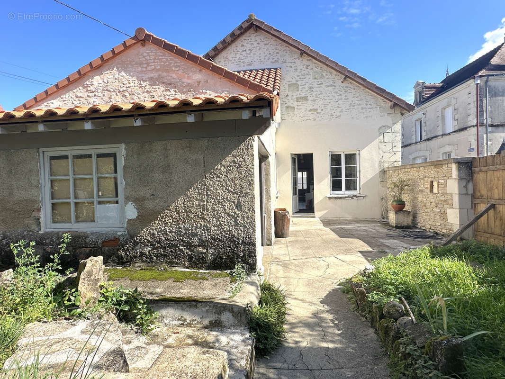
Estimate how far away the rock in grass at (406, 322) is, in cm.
276.4
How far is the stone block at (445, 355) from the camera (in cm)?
213.5
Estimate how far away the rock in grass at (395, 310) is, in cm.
298.6
